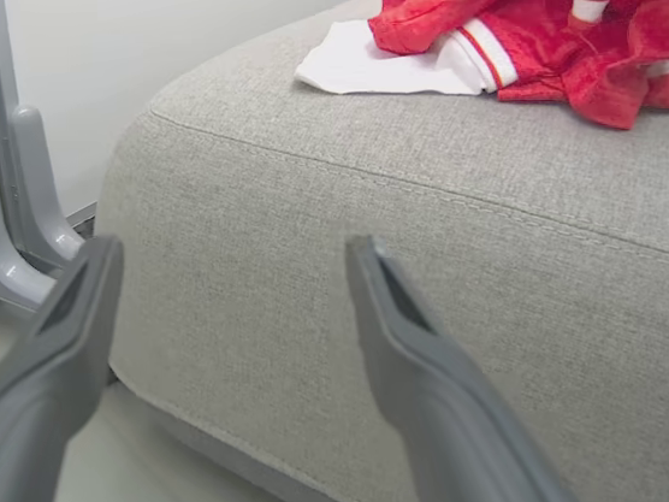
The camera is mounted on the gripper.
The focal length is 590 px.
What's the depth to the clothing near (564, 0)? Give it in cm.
33.6 centimeters.

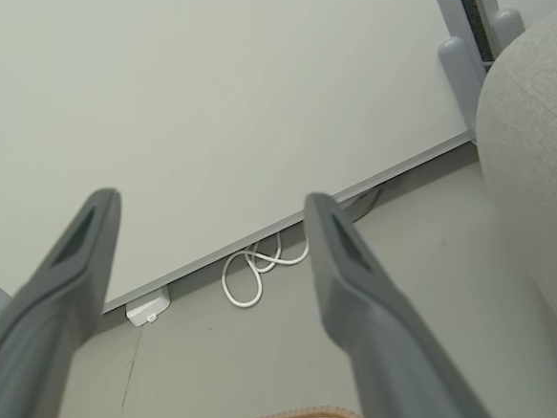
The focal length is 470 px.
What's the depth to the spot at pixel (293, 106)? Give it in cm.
75.7 centimeters.

